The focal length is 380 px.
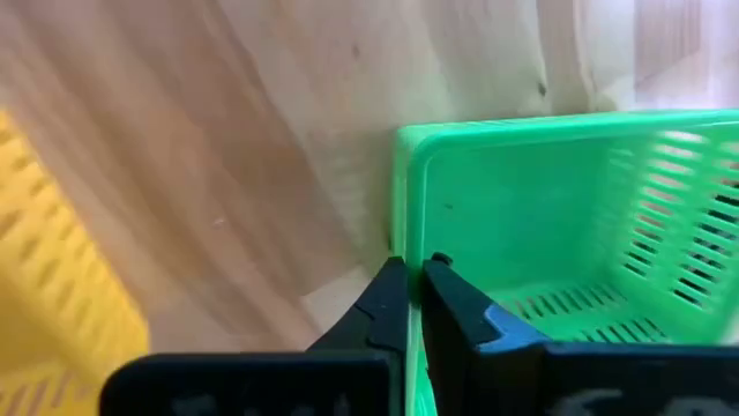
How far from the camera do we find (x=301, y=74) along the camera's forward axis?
0.126 m

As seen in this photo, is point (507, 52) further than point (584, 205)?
No

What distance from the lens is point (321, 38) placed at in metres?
0.123

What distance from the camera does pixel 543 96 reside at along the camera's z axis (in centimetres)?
16.1

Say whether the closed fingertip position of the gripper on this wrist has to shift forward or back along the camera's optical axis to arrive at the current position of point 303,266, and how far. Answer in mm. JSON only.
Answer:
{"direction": "forward", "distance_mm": 47}

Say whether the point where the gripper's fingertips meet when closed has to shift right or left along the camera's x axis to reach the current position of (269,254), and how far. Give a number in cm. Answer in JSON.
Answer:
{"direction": "left", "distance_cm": 5.3}

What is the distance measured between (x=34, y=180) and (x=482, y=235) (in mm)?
165

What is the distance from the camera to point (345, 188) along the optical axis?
148mm

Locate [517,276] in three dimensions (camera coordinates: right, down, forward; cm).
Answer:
(7.4, 3.4, 19.3)

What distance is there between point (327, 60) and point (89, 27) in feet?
0.221

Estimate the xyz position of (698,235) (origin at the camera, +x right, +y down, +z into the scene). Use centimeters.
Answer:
(13.6, 1.1, 15.6)

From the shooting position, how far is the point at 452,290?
3.23 inches

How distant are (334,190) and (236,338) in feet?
0.254

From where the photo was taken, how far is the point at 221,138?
0.125m

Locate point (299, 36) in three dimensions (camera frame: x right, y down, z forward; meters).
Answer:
(-0.025, -0.056, 0.121)

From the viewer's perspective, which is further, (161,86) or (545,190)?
(545,190)

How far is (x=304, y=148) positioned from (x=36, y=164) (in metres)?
0.080

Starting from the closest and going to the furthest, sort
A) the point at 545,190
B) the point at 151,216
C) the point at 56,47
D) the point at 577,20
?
the point at 56,47 → the point at 151,216 → the point at 577,20 → the point at 545,190

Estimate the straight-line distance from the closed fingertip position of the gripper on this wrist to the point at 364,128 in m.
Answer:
0.060

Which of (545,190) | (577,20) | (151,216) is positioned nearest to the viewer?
(151,216)

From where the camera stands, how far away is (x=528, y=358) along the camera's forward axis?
0.147 feet

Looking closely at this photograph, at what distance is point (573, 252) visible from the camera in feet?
0.646

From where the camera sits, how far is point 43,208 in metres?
0.108

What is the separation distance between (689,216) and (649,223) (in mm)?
17

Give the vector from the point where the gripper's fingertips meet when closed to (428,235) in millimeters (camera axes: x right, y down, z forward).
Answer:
(13, -7, 58)

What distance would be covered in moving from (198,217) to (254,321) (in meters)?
0.053

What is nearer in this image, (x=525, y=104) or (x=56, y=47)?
(x=56, y=47)
